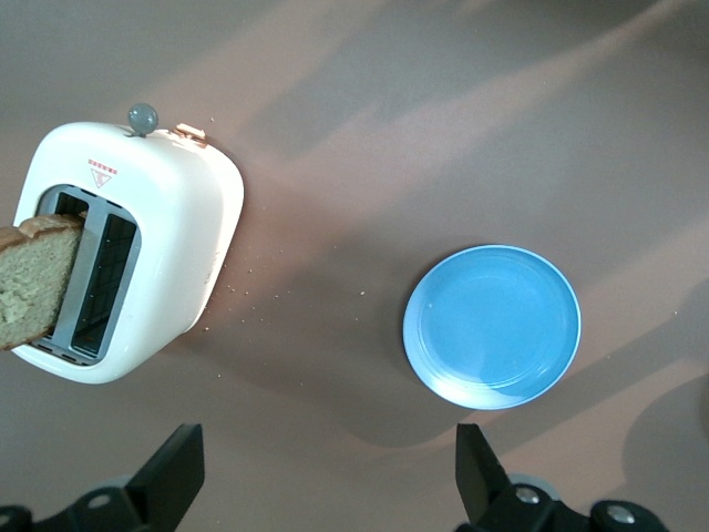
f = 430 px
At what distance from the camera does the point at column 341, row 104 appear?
About 463 millimeters
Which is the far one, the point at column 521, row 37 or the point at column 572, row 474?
The point at column 572, row 474
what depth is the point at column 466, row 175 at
About 474 millimeters
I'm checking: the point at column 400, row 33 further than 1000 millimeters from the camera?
No
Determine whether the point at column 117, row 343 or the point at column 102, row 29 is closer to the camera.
The point at column 117, row 343
